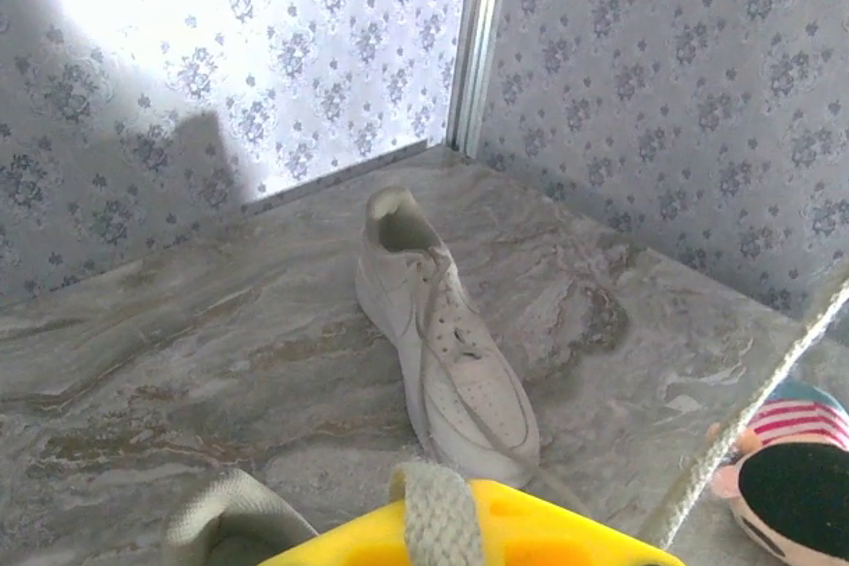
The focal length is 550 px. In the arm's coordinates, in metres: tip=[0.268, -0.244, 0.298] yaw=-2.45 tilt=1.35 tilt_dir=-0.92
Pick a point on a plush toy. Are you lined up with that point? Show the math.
Plush toy: pixel (798, 483)
Spot straight below the gripper: below the picture
Error right in the picture ≈ 0.260 m
Error up in the picture ≈ 0.164 m
Picture right, in the arm's axes = (cos(yaw), sin(yaw)) = (cos(-2.45), sin(-2.45)) = (-0.770, -0.638)
Picture up, in the arm's axes = (-sin(yaw), cos(yaw)) = (0.638, -0.770)
Move = error right * picture right + error up * picture up = 0.260 * (-0.770, -0.638) + 0.164 * (0.638, -0.770) = (-0.096, -0.292) m
Target = tip + move = (0.268, -0.244) + (-0.096, -0.292) = (0.172, -0.536) m
Length of the move = sqrt((-0.096)^2 + (-0.292)^2) = 0.307 m
Lined up (within 0.02 m)? 0.307 >= 0.02, so no
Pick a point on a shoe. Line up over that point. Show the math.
Shoe: pixel (471, 417)
Spot straight below the gripper: below the picture
Error right in the picture ≈ 0.038 m
Error up in the picture ≈ 0.203 m
Picture right, in the arm's axes = (cos(yaw), sin(yaw)) = (cos(-2.45), sin(-2.45)) = (-0.770, -0.638)
Picture up, in the arm's axes = (-sin(yaw), cos(yaw)) = (0.638, -0.770)
Move = error right * picture right + error up * picture up = 0.038 * (-0.770, -0.638) + 0.203 * (0.638, -0.770) = (0.100, -0.181) m
Target = tip + move = (0.268, -0.244) + (0.100, -0.181) = (0.368, -0.425) m
Length of the move = sqrt(0.100^2 + (-0.181)^2) = 0.207 m
Already lined up (within 0.02 m)? 0.207 >= 0.02, so no
